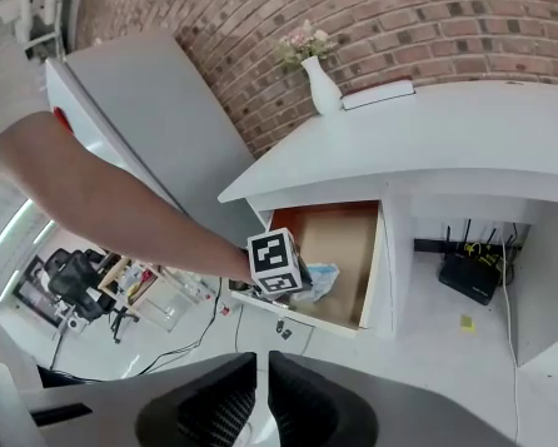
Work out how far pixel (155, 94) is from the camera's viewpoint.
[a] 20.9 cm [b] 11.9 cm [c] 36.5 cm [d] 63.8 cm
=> d
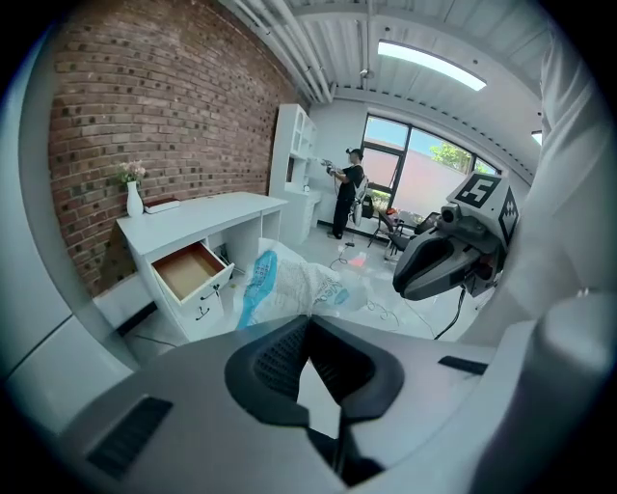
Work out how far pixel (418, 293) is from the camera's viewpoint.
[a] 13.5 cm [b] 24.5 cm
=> a
